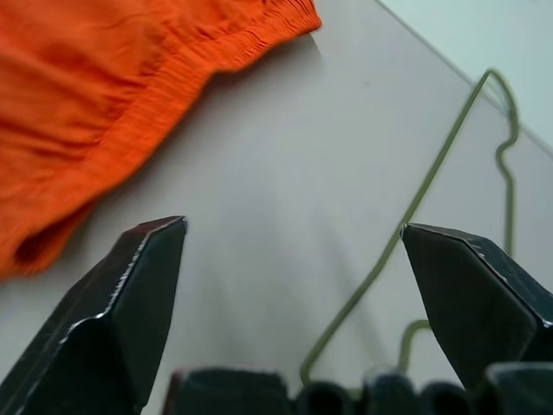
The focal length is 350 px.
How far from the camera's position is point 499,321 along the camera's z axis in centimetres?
6.4

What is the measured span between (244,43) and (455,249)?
17.0cm

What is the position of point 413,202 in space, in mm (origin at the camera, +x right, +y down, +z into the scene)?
(88, -3, 222)

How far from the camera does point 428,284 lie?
3.48 inches

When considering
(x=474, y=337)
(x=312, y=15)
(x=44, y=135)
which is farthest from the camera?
(x=312, y=15)

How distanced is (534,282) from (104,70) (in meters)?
0.187

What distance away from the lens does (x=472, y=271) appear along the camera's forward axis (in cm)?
7.1

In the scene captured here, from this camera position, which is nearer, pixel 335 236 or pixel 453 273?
pixel 453 273

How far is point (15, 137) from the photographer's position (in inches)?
5.91

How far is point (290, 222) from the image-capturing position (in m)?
0.191

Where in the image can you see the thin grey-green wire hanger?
[431,172]

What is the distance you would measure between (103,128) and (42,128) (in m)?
0.025

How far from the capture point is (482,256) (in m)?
0.070

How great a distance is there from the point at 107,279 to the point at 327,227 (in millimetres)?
148

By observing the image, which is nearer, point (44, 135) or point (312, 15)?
point (44, 135)

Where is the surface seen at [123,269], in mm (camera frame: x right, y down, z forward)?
(-29, 12, 64)

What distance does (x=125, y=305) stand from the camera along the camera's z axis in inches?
2.36

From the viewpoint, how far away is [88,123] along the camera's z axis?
16.3 centimetres
